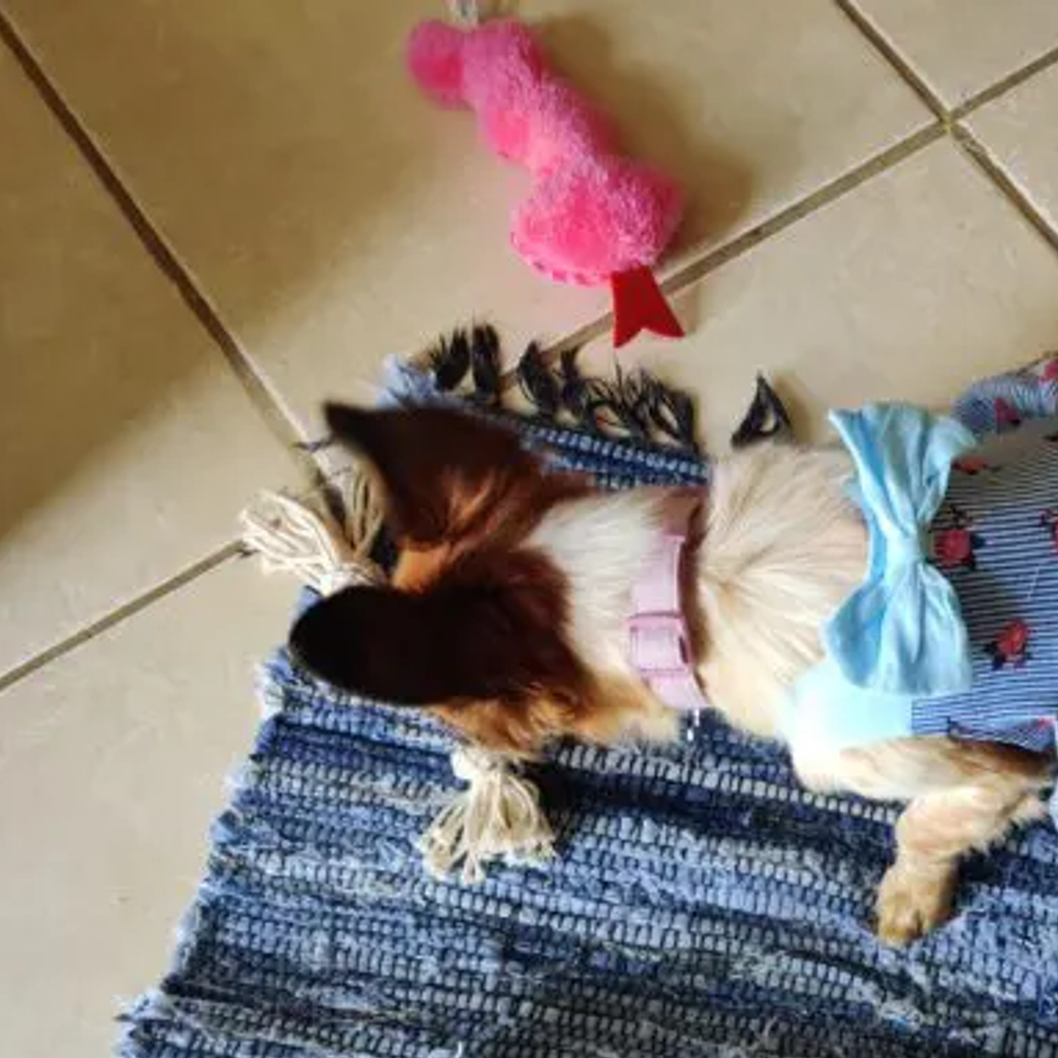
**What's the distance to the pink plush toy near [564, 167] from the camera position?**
1.214 meters

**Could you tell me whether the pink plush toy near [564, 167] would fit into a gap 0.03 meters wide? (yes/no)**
no

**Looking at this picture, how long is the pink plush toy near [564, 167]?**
0.182 meters

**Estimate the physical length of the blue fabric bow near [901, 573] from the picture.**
0.104 meters

